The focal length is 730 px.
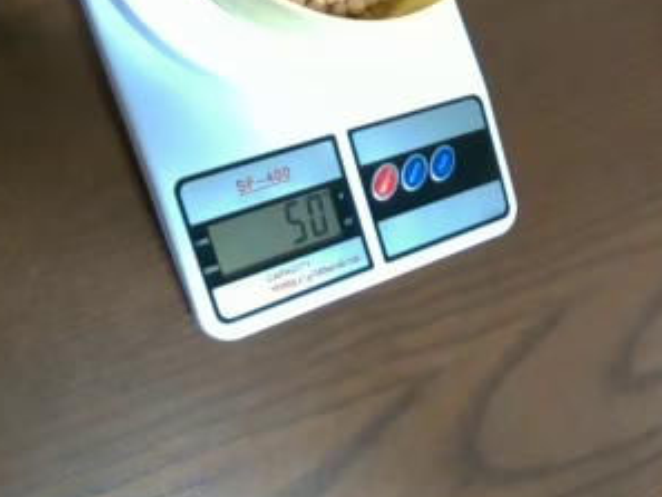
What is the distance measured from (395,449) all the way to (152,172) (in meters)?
0.151

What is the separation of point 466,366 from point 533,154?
0.363 ft

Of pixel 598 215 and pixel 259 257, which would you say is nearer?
pixel 259 257

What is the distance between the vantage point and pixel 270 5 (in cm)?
22.2

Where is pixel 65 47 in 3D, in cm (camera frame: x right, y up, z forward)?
(-10.1, 7.6, 27.8)

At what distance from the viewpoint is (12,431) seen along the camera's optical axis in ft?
0.820

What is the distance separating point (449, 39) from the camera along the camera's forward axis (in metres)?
0.319

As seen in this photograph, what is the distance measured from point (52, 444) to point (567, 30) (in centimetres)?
31.2

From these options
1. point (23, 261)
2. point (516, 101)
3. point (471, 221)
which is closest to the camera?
point (23, 261)

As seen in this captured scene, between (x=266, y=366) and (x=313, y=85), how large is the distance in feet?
0.370

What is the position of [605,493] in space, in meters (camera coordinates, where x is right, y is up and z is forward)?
(0.132, -0.118, 0.343)

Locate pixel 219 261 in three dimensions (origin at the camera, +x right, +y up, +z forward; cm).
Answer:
(-4.1, -0.5, 26.9)

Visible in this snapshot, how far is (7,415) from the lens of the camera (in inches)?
9.85

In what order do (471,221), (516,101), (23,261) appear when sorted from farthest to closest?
1. (516,101)
2. (471,221)
3. (23,261)

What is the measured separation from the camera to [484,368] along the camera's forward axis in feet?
1.074

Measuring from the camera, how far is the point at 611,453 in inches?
13.71

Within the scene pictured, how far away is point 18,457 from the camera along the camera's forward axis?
0.250 m

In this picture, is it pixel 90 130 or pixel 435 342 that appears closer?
pixel 90 130

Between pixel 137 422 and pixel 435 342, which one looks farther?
pixel 435 342

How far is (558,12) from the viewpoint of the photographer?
0.376m

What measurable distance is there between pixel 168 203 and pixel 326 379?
0.318ft

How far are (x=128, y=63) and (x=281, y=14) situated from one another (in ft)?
0.229

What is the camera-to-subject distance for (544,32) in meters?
0.371
